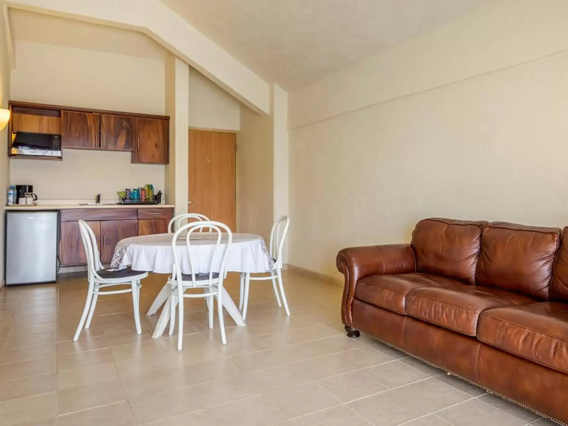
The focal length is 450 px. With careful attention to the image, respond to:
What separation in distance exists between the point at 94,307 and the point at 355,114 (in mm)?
3248

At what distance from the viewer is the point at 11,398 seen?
8.04 ft

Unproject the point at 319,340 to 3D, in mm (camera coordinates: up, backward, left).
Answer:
(-947, -3352, -270)

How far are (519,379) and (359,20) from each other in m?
3.37

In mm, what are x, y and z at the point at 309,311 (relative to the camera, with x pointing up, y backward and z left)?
(-912, -4145, -247)

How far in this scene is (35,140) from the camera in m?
5.90

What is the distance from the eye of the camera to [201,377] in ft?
8.85

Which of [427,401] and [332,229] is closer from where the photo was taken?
[427,401]

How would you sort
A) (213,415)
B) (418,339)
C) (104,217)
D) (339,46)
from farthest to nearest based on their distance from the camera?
(104,217)
(339,46)
(418,339)
(213,415)

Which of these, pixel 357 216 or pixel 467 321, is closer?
pixel 467 321

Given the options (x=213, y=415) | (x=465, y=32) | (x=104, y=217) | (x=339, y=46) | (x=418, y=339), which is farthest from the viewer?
(x=104, y=217)

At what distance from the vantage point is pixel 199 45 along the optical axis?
590 cm

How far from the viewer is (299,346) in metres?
3.22

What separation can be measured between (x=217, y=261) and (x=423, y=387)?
66.8 inches

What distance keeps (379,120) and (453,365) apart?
2.78 m

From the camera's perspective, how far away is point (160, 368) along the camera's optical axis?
2838mm

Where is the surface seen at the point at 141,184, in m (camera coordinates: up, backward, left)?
(0.44, -7.04, 2.19)

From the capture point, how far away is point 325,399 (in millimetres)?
2375

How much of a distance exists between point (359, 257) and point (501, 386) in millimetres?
1382

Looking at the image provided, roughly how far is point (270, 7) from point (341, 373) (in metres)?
3.70

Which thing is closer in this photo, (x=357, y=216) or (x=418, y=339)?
(x=418, y=339)

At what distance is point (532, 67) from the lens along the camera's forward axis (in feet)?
10.1

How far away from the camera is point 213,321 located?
3.88 meters
